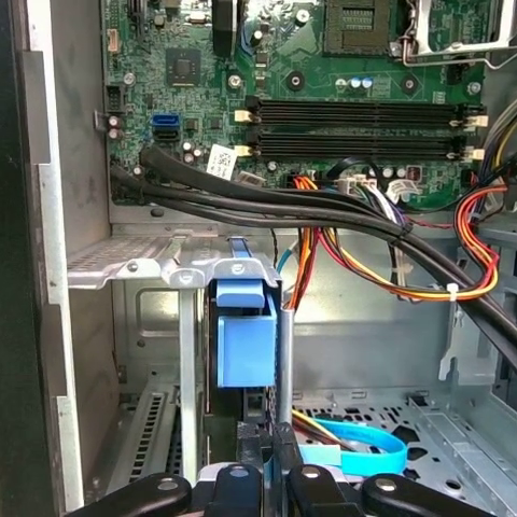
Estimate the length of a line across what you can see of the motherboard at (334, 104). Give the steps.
True size: about 24.2 cm
Edge pixels: (106, 104), (479, 104)
Size in pixels = 479 - 106 = 373 px
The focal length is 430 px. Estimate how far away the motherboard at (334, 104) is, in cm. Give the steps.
Depth = focal length * true size / size in pixels = 430 * 24.2 / 373 = 27.9 cm
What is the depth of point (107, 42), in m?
0.26
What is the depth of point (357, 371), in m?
0.33
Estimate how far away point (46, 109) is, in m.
0.13
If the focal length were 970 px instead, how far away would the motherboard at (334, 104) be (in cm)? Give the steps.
Depth = focal length * true size / size in pixels = 970 * 24.2 / 373 = 62.9 cm
